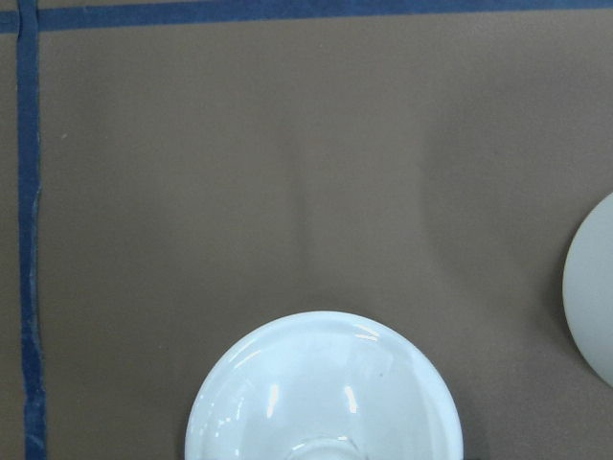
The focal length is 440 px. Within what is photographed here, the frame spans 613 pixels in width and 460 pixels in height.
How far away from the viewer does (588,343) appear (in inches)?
7.38

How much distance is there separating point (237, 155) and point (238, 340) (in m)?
0.078

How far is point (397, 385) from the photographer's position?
0.598ft

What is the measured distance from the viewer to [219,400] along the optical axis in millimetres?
180

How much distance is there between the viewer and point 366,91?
191mm

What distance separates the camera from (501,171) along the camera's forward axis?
190 millimetres

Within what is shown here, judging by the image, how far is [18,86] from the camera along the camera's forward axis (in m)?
0.192

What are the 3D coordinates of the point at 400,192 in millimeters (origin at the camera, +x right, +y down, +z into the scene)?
(40, -17, 190)

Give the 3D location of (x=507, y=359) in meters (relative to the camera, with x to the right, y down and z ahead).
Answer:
(0.085, 0.054, 0.189)

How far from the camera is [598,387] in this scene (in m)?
0.190

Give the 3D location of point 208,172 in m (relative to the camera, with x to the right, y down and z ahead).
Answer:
(-0.042, -0.025, 0.190)

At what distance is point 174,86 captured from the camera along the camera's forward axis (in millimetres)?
191

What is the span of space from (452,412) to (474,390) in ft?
0.050

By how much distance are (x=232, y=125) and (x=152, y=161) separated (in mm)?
38

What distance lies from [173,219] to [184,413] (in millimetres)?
82

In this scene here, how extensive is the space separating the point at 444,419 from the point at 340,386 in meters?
0.044

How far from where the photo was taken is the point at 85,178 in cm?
19.1

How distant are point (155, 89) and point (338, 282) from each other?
0.114m
